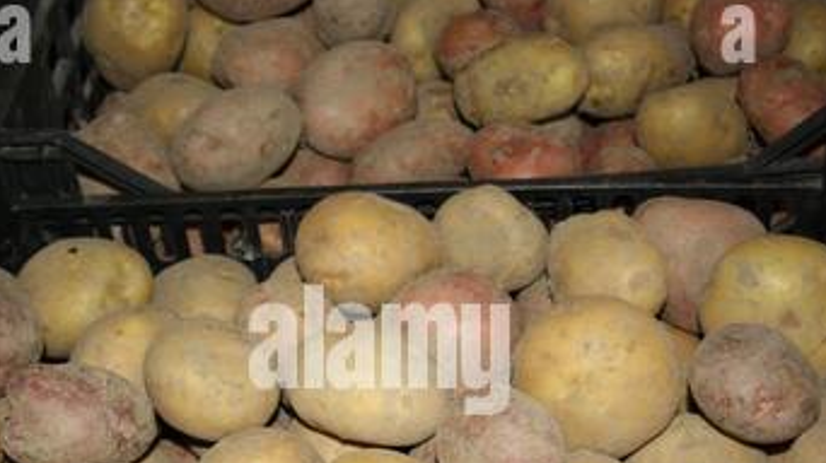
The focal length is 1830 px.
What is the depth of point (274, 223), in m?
1.05
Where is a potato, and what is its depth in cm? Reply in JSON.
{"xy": [805, 305], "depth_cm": 92.9}
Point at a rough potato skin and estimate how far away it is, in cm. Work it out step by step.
Position in the image: (73, 420)
Opposite edges: (3, 418), (155, 423)
Span in the image = √((155 - 3)² + (423 - 418)²) = 152 px
Real span ≈ 7.3 cm
Depth = focal length × real span / span in the image = 1830 × 7.3 / 152 = 87.9 cm
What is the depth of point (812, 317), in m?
0.93
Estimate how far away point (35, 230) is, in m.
1.07
